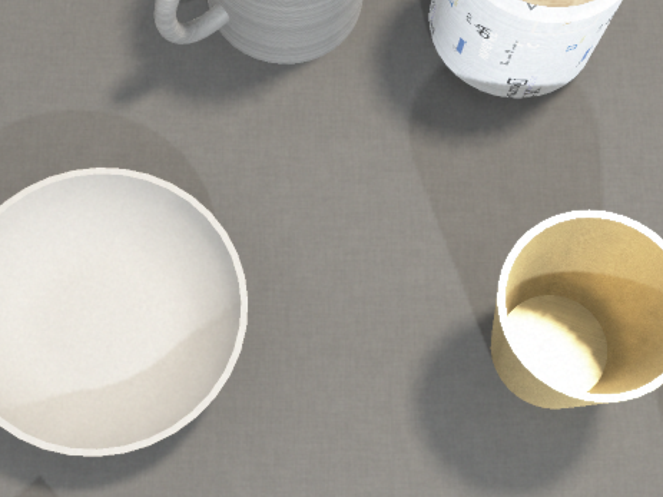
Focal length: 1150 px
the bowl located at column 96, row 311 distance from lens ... 525 mm
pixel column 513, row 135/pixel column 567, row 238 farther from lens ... pixel column 513, row 135
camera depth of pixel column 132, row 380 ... 516 mm
